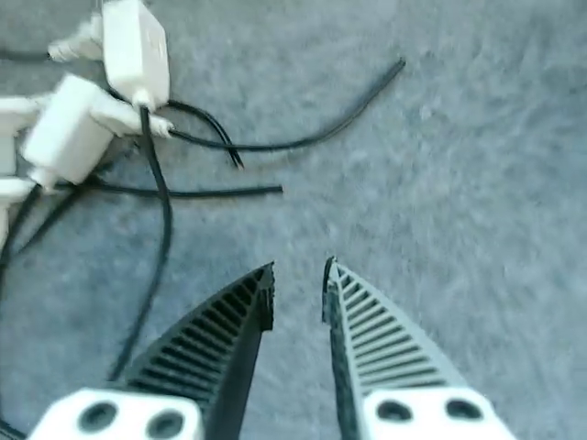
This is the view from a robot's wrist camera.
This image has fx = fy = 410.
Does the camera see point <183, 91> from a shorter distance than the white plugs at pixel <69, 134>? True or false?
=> False.
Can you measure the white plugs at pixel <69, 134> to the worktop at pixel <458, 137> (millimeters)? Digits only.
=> 195
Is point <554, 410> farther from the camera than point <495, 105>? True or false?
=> False.
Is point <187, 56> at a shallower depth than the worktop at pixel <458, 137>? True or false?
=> False.
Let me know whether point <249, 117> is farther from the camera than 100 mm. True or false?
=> True.
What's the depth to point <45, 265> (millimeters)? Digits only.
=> 253
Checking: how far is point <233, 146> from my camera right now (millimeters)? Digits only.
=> 232
